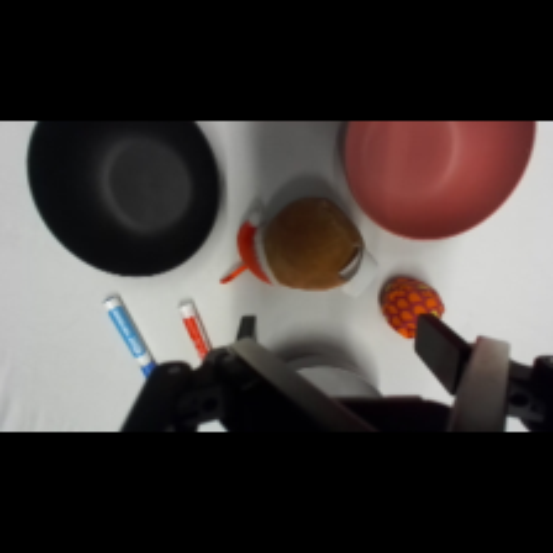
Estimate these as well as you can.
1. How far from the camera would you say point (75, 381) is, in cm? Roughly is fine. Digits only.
39
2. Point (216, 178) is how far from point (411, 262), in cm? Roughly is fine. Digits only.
24
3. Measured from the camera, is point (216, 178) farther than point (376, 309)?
no
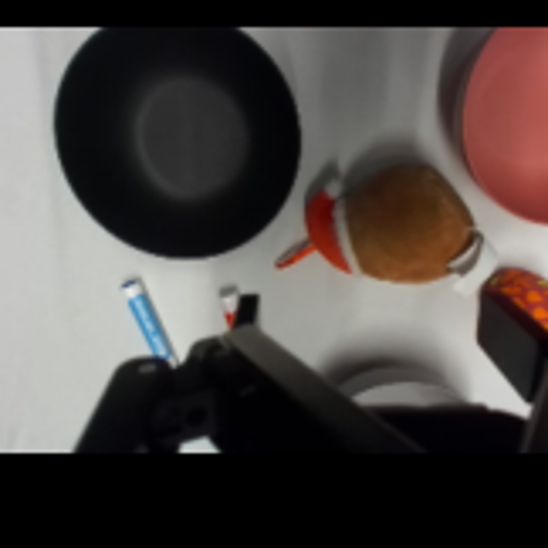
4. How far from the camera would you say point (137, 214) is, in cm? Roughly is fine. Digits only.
33
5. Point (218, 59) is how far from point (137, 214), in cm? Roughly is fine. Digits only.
14
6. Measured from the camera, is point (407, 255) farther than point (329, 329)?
no
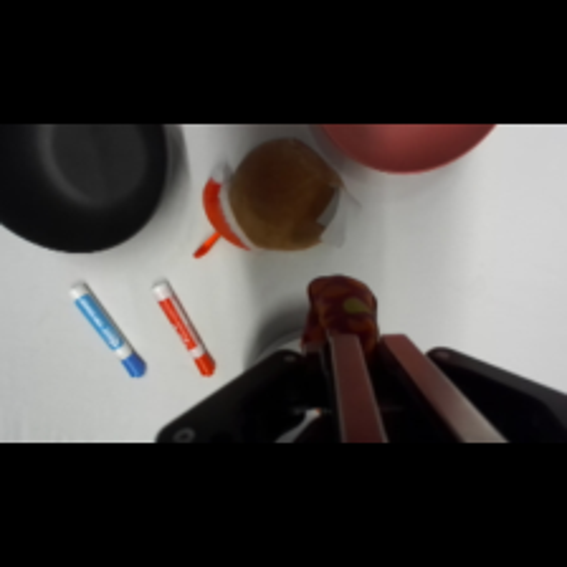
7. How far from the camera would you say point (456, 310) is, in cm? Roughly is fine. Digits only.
35
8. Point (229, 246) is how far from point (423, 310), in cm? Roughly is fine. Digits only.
23
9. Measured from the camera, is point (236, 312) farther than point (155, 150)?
yes
